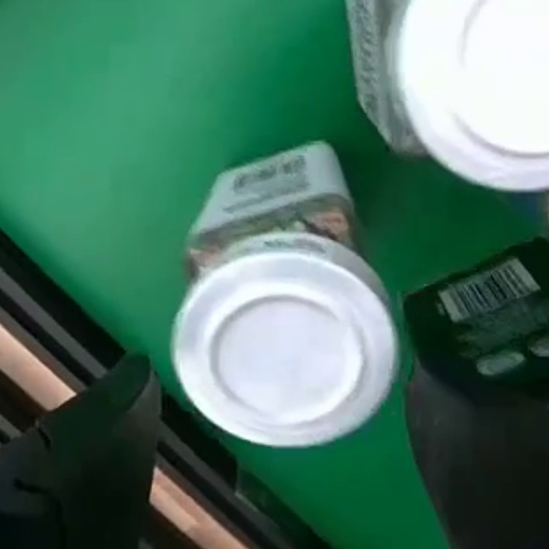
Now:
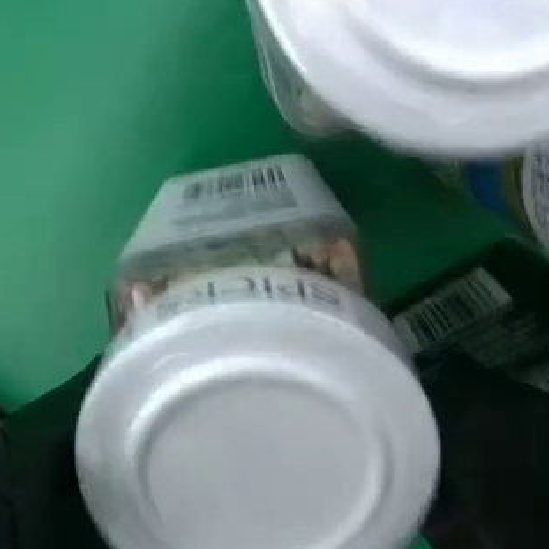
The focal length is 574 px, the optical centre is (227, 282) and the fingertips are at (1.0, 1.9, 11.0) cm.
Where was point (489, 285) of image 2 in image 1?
[519, 271]
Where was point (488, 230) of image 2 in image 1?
[529, 230]
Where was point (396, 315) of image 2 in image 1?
[439, 290]
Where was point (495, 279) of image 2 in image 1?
[524, 267]
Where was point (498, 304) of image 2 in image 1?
[525, 286]
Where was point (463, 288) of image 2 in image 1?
[498, 273]
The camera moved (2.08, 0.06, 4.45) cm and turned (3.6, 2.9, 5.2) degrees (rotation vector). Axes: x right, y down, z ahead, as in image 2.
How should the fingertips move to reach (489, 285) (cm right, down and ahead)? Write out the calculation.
Match in image 1: (519, 271)
Lens distortion: small
Without the rotation = (519, 271) rotated by (-3.6, -2.9, -5.2) degrees = (483, 282)
Parallax in x = 483 - 489 = -6 px, too small to triangulate
Depth ≈ 15.2 cm
Right of the camera = (x - centre x) × depth / focal length = (489 - 227) × 15.2 / 574 = 6.9 cm
Down from the camera = (y - centre y) × depth / focal length = (285 - 282) × 15.2 / 574 = 0.1 cm
From the fingertips = (right, down, depth) - fingertips = (6.9, 0.1, 15.2) - (1.0, 1.9, 11.0) = (5.9, -1.8, 4.2) cm
Between the fingers? no
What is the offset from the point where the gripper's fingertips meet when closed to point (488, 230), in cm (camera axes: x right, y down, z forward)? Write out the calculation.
Match in image 1: (529, 230)
Lens distortion: small
Without the rotation = (529, 230) rotated by (-3.6, -2.9, -5.2) degrees = (487, 242)
Parallax in y = 242 - 230 = 12 px
Pixels from centre = 242 - 282 = -40 px
Depth = (focal length × move down - pixels from centre × move ahead) / parallax = (574 × 0.06 - (-40) × 4.45) / 12 = (34.44 - (-178)) / 12 = 212.44 / 12 = 17.7 cm
Right of the camera = (x - centre x) × depth / focal length = (488 - 227) × 17.7 / 574 = 8.0 cm
Down from the camera = (y - centre y) × depth / focal length = (230 - 282) × 17.7 / 574 = -1.6 cm
From the fingertips = (right, down, depth) - fingertips = (8.0, -1.6, 17.7) - (1.0, 1.9, 11.0) = (7.0, -3.5, 6.7) cm
Between the fingers? no
